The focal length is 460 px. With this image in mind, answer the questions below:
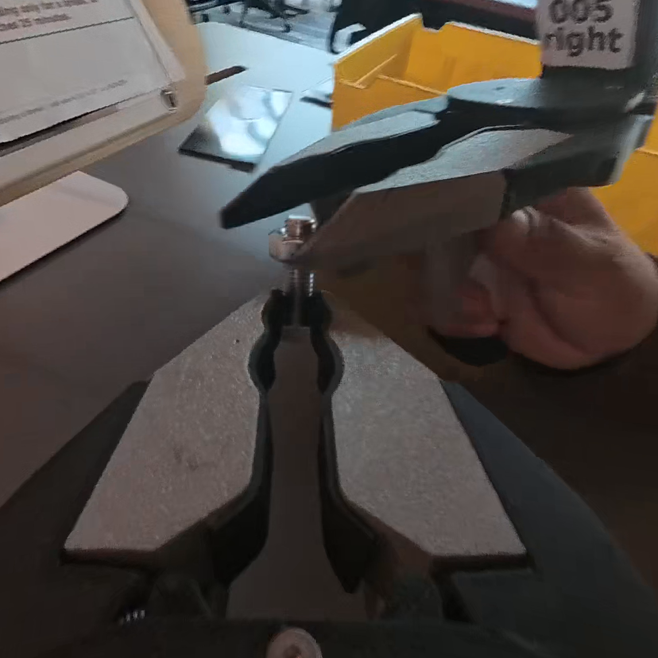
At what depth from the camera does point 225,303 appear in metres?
0.287

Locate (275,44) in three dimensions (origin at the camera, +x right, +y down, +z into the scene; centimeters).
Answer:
(-8.8, -42.9, 70.1)

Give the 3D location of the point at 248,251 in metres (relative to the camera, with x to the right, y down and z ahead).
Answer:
(-0.061, -0.055, 0.328)

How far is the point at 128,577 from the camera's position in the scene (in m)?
0.059

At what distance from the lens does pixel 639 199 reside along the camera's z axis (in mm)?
301

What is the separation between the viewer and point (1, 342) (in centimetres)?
23.7

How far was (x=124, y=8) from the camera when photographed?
0.264 m

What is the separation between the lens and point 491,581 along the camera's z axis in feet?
0.204

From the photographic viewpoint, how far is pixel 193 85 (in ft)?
1.009

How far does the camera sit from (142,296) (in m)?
0.278

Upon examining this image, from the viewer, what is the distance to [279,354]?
0.866 ft

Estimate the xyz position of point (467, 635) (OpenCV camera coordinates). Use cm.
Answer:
(1.5, 3.4, 5.3)
